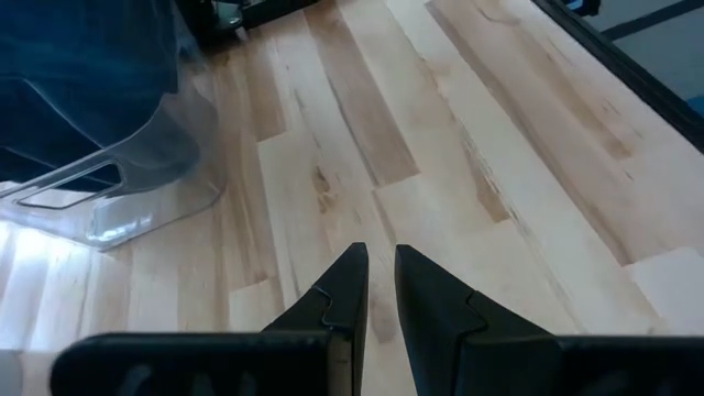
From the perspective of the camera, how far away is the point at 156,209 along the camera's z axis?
344mm

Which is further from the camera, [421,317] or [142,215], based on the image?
[142,215]

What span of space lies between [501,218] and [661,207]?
0.102m

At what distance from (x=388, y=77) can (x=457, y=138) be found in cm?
10.7

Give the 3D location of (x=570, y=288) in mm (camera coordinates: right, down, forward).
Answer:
(138, 56, 226)

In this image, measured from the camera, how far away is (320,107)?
364mm

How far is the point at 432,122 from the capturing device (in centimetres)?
31.9

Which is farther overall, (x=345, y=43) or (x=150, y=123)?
(x=345, y=43)

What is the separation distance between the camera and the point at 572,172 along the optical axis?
264 millimetres

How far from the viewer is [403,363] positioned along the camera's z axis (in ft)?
0.746

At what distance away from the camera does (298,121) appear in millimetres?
361

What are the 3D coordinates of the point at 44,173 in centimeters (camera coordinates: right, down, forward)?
(-23.1, -2.1, 26.2)

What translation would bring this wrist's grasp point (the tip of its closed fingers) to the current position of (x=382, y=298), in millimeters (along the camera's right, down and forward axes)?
(9, 49, 141)

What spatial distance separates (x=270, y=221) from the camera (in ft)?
1.009

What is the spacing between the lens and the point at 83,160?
24.1 centimetres

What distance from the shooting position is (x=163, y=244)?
12.69 inches

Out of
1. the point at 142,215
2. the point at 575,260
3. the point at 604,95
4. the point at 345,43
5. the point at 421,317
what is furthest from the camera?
the point at 345,43

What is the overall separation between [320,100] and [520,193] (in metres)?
0.214

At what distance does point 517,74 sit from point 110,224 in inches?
16.32

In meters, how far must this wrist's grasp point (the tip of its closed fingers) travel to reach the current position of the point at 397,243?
0.162

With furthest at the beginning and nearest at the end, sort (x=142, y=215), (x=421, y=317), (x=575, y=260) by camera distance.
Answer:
(x=142, y=215)
(x=575, y=260)
(x=421, y=317)

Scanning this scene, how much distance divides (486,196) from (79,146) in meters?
0.306

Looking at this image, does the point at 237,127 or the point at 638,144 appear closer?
the point at 638,144

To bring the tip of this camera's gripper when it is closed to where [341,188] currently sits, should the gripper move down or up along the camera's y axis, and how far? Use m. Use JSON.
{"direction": "up", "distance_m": 0.030}

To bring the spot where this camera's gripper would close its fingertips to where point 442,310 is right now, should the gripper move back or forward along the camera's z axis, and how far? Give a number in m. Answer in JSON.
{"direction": "back", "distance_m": 0.042}

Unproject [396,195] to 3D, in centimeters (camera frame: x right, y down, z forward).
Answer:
(3.4, -0.5, 29.1)

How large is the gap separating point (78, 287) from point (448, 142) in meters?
0.356
